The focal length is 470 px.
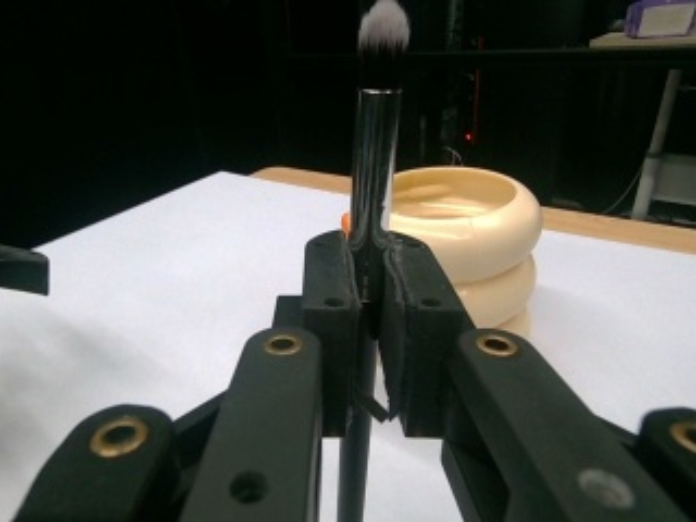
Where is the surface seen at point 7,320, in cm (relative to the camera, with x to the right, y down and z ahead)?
(-27.4, 4.8, 36.6)

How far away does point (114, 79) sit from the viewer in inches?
46.33

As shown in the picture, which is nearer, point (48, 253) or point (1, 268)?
point (1, 268)

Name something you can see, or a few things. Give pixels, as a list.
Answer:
- makeup brush (375, 175)

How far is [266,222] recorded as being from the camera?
0.50 metres

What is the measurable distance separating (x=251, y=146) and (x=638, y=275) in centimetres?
141.4

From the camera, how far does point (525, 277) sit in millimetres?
251

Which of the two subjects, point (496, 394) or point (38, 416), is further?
point (38, 416)

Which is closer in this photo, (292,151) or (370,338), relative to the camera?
(370,338)

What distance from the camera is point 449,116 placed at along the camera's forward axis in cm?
195.5

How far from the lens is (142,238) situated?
48.9 cm

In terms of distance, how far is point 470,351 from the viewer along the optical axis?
7.2cm

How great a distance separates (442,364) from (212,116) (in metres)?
1.51

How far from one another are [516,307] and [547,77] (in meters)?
1.54

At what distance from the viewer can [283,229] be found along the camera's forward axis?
1.570ft

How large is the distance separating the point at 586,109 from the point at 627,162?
0.24 m

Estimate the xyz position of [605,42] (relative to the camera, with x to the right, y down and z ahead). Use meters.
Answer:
(0.565, -0.480, 1.058)

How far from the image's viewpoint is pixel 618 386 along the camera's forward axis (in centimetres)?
25.8
